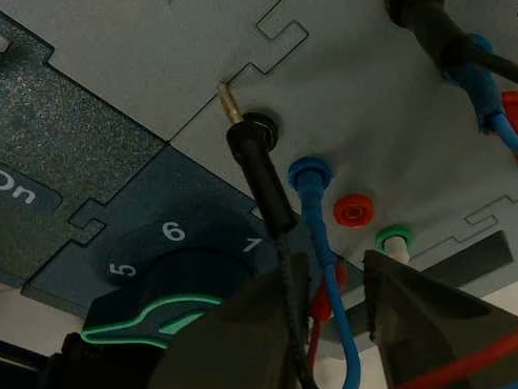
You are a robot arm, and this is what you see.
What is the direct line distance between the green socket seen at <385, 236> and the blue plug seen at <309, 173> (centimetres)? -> 4.2 cm
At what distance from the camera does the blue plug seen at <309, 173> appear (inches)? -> 5.5 in
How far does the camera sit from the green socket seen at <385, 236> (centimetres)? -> 16.2 cm
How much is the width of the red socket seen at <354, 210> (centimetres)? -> 1.4 cm
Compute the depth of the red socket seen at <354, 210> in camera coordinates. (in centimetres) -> 15.5 cm
